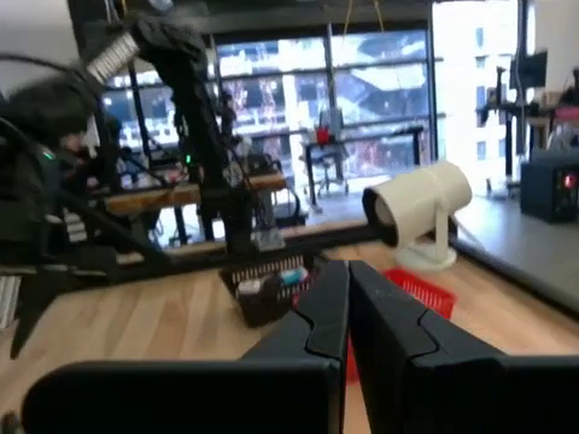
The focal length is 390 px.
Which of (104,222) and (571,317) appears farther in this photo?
(104,222)

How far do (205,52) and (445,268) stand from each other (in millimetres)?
518

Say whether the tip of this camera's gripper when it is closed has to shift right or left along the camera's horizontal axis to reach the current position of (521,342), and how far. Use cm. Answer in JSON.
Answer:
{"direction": "right", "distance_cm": 23.2}

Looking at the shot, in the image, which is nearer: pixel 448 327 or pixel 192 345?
pixel 448 327

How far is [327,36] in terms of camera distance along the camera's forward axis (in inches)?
159.85

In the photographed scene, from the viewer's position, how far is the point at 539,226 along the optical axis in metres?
2.920

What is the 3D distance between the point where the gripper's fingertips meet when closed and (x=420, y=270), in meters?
0.543

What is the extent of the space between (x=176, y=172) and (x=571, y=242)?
2587 mm

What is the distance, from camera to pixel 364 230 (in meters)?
0.801

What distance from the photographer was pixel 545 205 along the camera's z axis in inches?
115.34

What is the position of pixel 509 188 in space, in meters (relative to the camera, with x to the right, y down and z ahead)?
(2.117, -0.273, 3.622)

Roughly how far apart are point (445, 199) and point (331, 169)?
12.360ft

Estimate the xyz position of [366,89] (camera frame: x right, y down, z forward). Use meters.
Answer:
(0.841, -1.391, 4.227)

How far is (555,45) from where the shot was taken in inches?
141.20

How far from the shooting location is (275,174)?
1.799m

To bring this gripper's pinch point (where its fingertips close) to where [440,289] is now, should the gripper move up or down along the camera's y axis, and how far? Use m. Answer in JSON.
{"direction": "down", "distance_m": 0.065}

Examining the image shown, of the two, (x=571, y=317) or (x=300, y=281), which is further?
(x=300, y=281)

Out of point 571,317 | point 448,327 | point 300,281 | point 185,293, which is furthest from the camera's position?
point 185,293

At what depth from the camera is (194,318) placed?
0.566 m

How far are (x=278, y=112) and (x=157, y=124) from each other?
124.9cm

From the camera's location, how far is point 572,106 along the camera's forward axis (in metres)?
3.068

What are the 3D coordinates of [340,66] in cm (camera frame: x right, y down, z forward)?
(55.2, -160.5, 414.7)

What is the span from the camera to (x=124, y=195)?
1.712m

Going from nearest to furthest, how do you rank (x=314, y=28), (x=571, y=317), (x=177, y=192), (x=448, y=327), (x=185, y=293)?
(x=448, y=327) → (x=571, y=317) → (x=185, y=293) → (x=177, y=192) → (x=314, y=28)

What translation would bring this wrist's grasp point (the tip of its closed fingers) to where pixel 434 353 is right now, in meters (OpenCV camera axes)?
(0.004, 0.003, -0.051)

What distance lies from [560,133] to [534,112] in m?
0.283

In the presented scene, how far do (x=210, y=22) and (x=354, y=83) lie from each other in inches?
61.93
